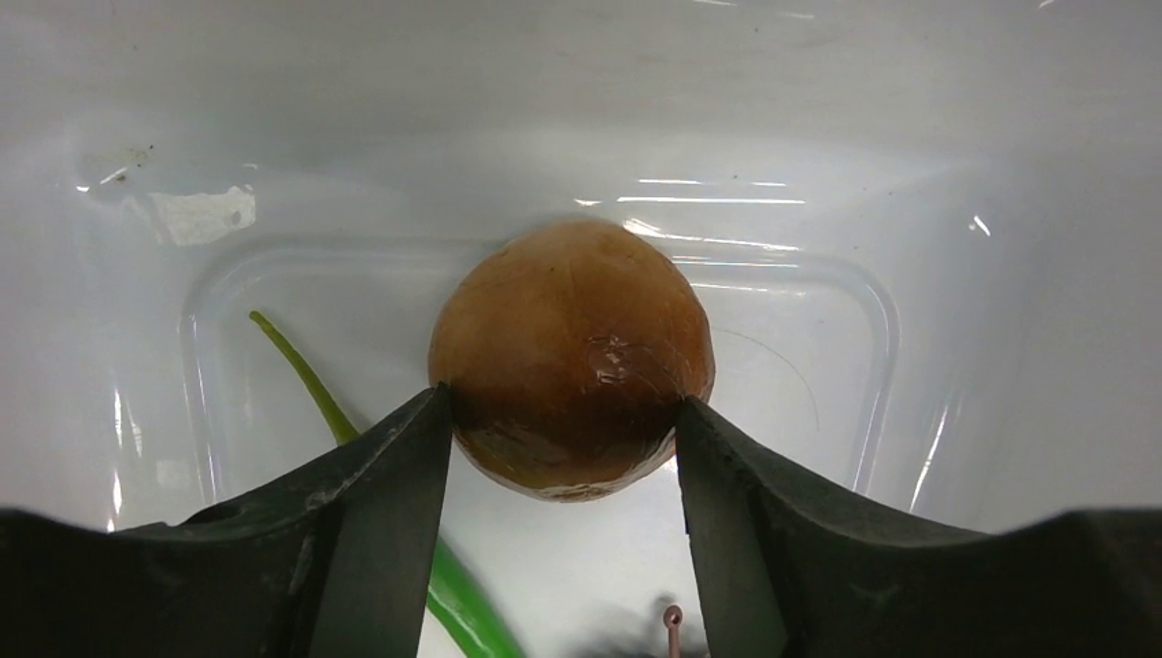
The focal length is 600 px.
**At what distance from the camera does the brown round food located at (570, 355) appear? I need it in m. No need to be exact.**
0.13 meters, roughly.

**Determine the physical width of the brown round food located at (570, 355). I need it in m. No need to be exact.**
0.07 meters

